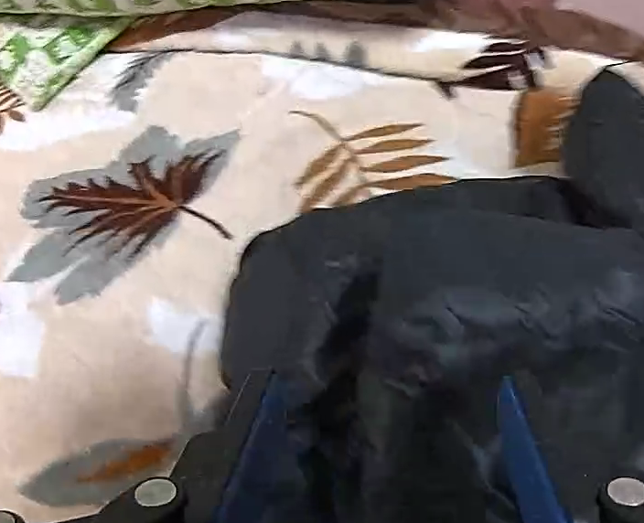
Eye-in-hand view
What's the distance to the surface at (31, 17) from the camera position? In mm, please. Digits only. 423
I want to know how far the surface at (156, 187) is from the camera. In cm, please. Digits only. 34.2
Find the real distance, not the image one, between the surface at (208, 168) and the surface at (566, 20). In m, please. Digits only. 0.290
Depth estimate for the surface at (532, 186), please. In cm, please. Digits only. 28.8
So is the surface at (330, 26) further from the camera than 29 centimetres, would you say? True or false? true
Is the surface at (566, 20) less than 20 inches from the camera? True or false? true
